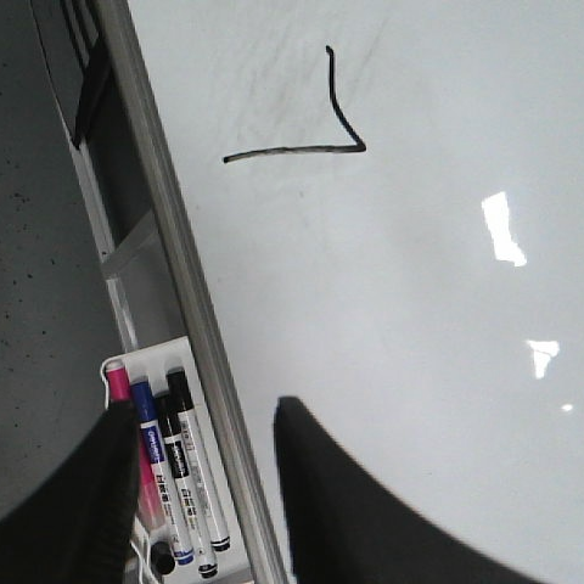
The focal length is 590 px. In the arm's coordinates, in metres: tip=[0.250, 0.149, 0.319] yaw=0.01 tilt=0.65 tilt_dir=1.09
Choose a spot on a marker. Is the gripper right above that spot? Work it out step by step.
Marker: pixel (177, 377)
Where the gripper would land: (15, 414)
Error right in the picture ≈ 0.098 m
Error up in the picture ≈ 0.029 m
Picture right, in the arm's axes = (cos(yaw), sin(yaw)) = (cos(0.01), sin(0.01)) = (1.000, 0.010)
Picture up, in the arm's axes = (-sin(yaw), cos(yaw)) = (-0.010, 1.000)
Move = error right * picture right + error up * picture up = 0.098 * (1.000, 0.010) + 0.029 * (-0.010, 1.000) = (0.098, 0.030) m
Goal = tip + move = (0.250, 0.149) + (0.098, 0.030) = (0.348, 0.179) m
Distance to move = sqrt(0.098^2 + 0.030^2) = 0.102 m
Lined up (within 0.02 m)? 0.102 >= 0.02, so no
